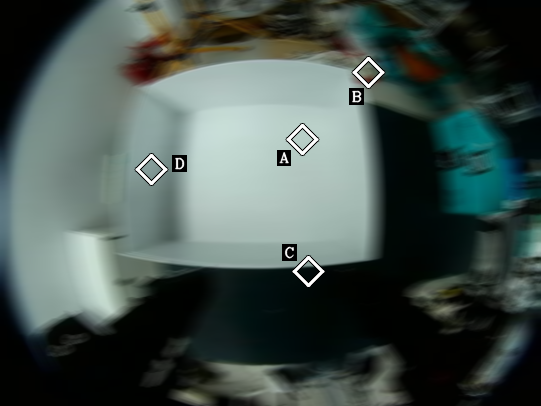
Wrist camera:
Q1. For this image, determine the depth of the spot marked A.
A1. about 0.342 meters

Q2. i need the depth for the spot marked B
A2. about 0.995 meters

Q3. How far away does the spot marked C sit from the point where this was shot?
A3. about 0.347 meters

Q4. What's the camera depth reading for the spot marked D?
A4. about 0.287 meters

